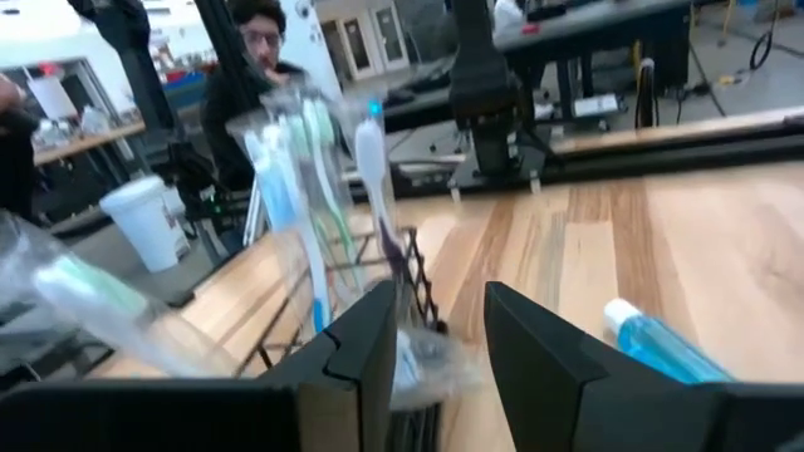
Looking at the small bottle at (648, 340), you'd find the gripper off to the left in this shot.
To reach the small bottle at (648, 340), the toothbrush at (317, 117) would have to move horizontally in the image, toward the right.
Vertical direction in the photo, the toothbrush at (317, 117) to the small bottle at (648, 340): down.
